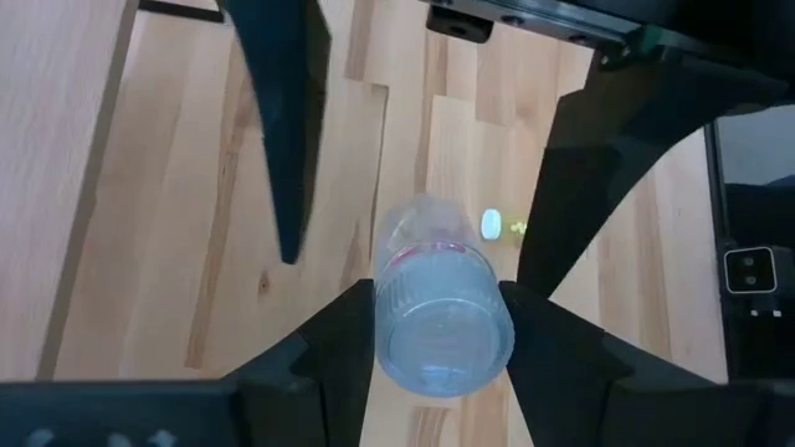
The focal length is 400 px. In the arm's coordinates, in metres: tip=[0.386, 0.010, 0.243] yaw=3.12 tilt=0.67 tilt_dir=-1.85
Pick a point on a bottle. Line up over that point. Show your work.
Bottle: at (437, 309)
Where the gripper would land: (438, 297)
Offset right in the image ~ -0.005 m
Offset up in the image ~ -0.005 m
Image right, in the arm's axes = (cos(yaw), sin(yaw)) = (cos(3.12), sin(3.12)) = (-1.000, 0.022)
Image up, in the arm's axes = (-sin(yaw), cos(yaw)) = (-0.022, -1.000)
Move = offset right * image right + offset up * image up = -0.005 * (-1.000, 0.022) + (-0.005) * (-0.022, -1.000) = (0.005, 0.005) m
Target = tip + move = (0.386, 0.010) + (0.005, 0.005) = (0.391, 0.015) m
Distance to move = sqrt(0.005**2 + 0.005**2) = 0.007 m
Lined up before the move (within 0.02 m)? 0.007 < 0.02, so yes
